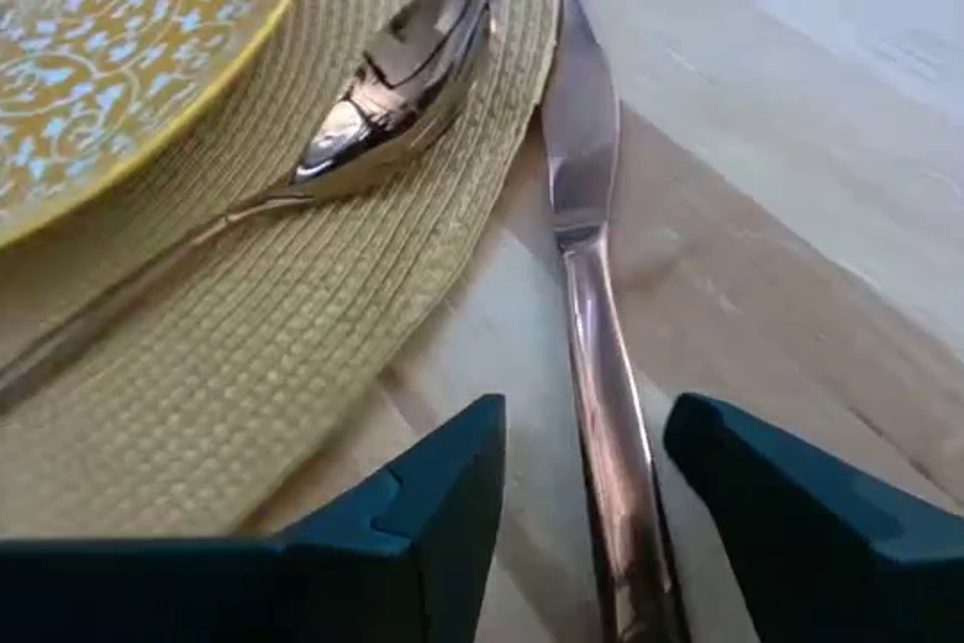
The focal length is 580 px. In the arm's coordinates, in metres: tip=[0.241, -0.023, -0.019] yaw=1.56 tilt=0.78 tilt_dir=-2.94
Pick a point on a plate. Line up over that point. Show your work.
Plate: pixel (108, 70)
Going straight down, the gripper lands at: (608, 422)
Error right in the image ≈ -0.135 m
Error up in the image ≈ 0.103 m
Image right, in the arm's axes = (cos(yaw), sin(yaw)) = (cos(1.56), sin(1.56)) = (0.011, 1.000)
Image up, in the arm's axes = (-sin(yaw), cos(yaw)) = (-1.000, 0.011)
Move = error right * image right + error up * image up = -0.135 * (0.011, 1.000) + 0.103 * (-1.000, 0.011) = (-0.104, -0.134) m
Goal = tip + move = (0.241, -0.023) + (-0.104, -0.134) = (0.137, -0.157) m
Distance to move = sqrt((-0.104)^2 + (-0.134)^2) = 0.170 m
Lined up to begin with (within 0.02 m)? 0.170 >= 0.02, so no
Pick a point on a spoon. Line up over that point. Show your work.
Spoon: pixel (393, 113)
Going straight down, the gripper lands at: (608, 422)
Error right in the image ≈ -0.045 m
Error up in the image ≈ 0.070 m
Image right, in the arm's axes = (cos(yaw), sin(yaw)) = (cos(1.56), sin(1.56)) = (0.011, 1.000)
Image up, in the arm's axes = (-sin(yaw), cos(yaw)) = (-1.000, 0.011)
Move = error right * image right + error up * image up = -0.045 * (0.011, 1.000) + 0.070 * (-1.000, 0.011) = (-0.070, -0.044) m
Goal = tip + move = (0.241, -0.023) + (-0.070, -0.044) = (0.171, -0.067) m
Distance to move = sqrt((-0.070)^2 + (-0.044)^2) = 0.083 m
Lined up to begin with (within 0.02 m)? 0.083 >= 0.02, so no
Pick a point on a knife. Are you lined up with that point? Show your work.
Knife: pixel (638, 592)
Going straight down, the gripper lands at: (608, 422)
Error right in the image ≈ 0.004 m
Error up in the image ≈ -0.029 m
Image right, in the arm's axes = (cos(yaw), sin(yaw)) = (cos(1.56), sin(1.56)) = (0.011, 1.000)
Image up, in the arm's axes = (-sin(yaw), cos(yaw)) = (-1.000, 0.011)
Move = error right * image right + error up * image up = 0.004 * (0.011, 1.000) + (-0.029) * (-1.000, 0.011) = (0.029, 0.004) m
Goal = tip + move = (0.241, -0.023) + (0.029, 0.004) = (0.270, -0.019) m
Distance to move = sqrt(0.029^2 + 0.004^2) = 0.029 m
Lined up (within 0.02 m)? 0.029 >= 0.02, so no
